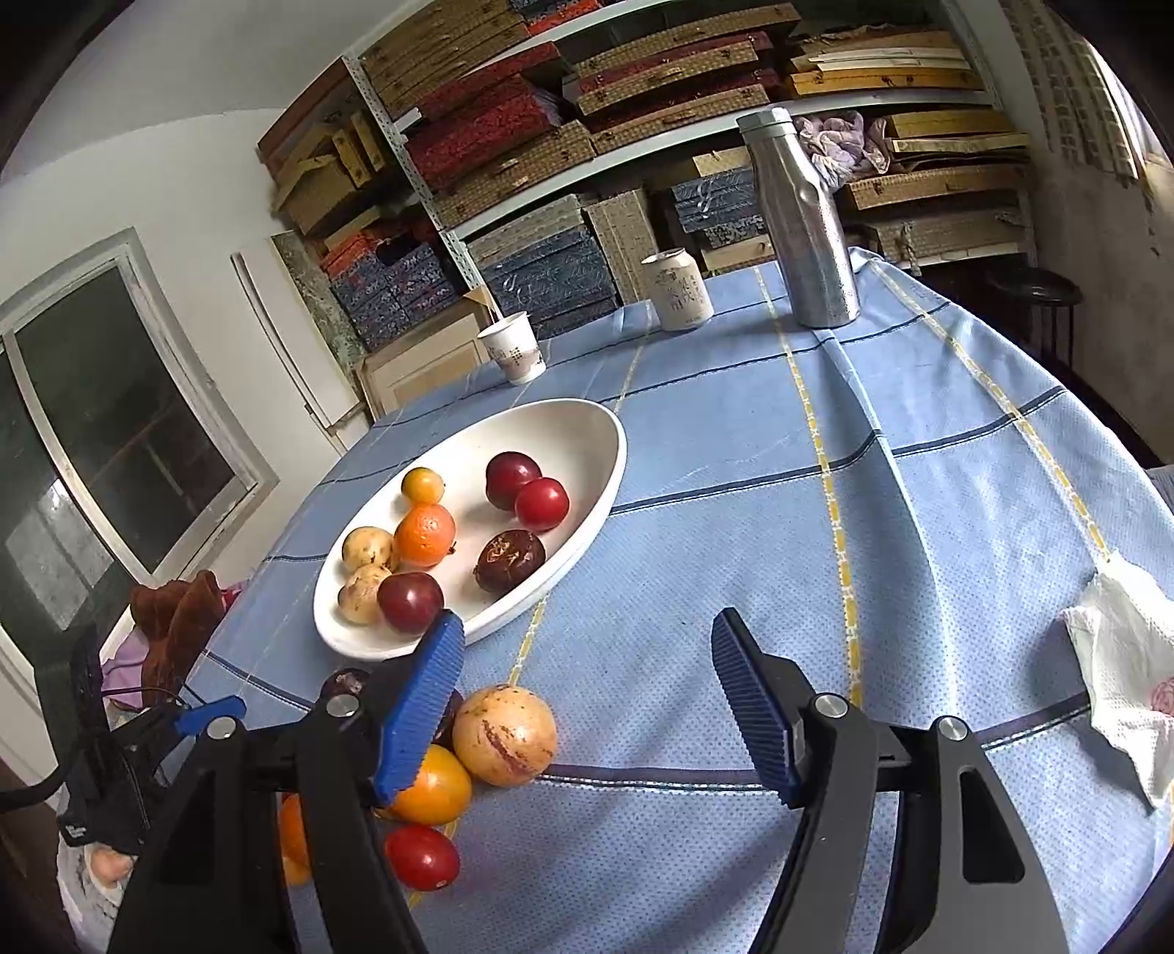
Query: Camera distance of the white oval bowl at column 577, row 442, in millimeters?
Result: 341
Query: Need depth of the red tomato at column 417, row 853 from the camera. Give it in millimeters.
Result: 121
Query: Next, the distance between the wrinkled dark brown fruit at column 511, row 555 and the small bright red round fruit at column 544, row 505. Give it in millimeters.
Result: 43
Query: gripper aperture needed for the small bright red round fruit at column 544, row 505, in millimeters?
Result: 33
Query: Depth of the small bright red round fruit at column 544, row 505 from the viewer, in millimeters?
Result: 267
